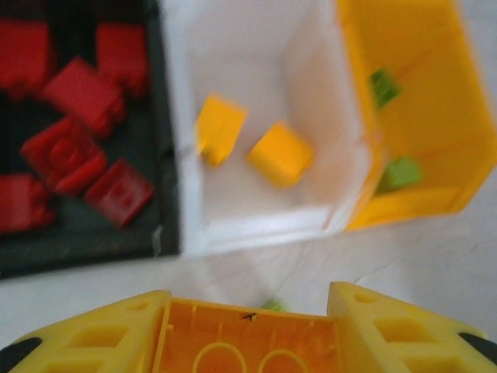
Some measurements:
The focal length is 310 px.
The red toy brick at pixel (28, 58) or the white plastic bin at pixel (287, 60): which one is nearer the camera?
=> The red toy brick.
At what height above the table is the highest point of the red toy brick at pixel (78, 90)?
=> 3.6 cm.
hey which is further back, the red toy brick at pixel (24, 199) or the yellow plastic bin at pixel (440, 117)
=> The yellow plastic bin.
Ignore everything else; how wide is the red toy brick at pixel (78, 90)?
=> 3.2 cm.
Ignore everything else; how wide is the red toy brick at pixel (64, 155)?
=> 3.7 cm.
